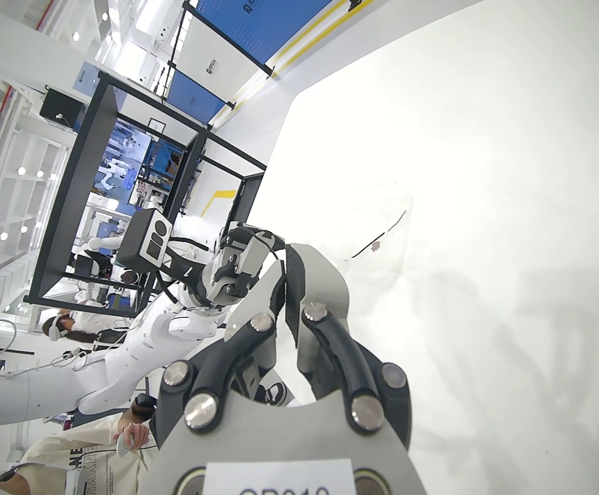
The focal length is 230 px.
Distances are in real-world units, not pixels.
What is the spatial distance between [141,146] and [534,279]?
471.4cm

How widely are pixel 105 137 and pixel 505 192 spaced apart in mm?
1218

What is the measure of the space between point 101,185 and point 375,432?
4.72 metres

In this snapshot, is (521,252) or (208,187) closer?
(521,252)

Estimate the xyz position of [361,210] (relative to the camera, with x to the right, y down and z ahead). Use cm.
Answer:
(10.1, -5.4, 33.1)

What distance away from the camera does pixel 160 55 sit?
3489 millimetres

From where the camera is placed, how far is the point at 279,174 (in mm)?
560

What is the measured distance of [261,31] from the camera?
2158 millimetres

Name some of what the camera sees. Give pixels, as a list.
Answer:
- small clear plastic bag (384, 221)

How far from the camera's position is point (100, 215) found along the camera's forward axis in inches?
134.70

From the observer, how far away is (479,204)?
0.22 m

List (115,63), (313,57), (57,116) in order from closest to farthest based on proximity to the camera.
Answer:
(313,57) → (57,116) → (115,63)

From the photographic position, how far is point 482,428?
0.550 ft

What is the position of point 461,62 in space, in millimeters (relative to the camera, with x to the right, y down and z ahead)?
(223, -248, 270)

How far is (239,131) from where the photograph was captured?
10.231 feet

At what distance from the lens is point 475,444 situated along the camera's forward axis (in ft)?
0.55

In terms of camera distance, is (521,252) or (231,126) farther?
(231,126)

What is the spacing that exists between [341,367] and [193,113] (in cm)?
507.7
